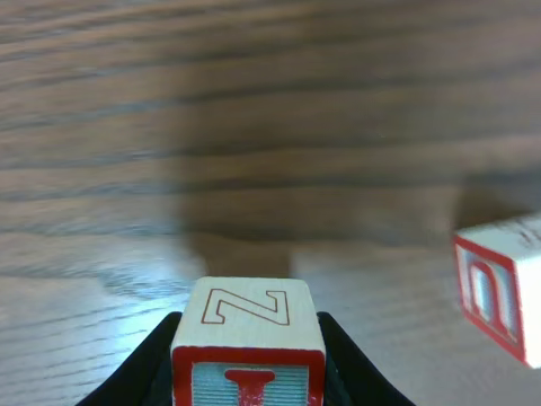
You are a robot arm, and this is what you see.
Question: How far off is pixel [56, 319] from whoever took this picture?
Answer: About 12.0 centimeters.

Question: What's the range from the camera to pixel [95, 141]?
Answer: That's 11.2 centimeters.

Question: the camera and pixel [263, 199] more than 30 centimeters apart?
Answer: no

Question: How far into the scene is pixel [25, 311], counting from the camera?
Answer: I'd say 11.9 centimeters.

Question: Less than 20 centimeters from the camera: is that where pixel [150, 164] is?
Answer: yes

